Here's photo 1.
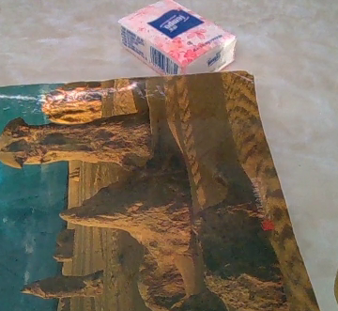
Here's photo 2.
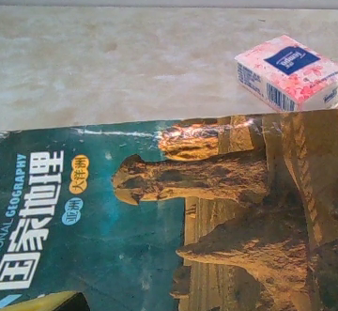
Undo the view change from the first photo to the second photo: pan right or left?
Right
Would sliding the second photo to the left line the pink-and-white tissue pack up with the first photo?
Yes
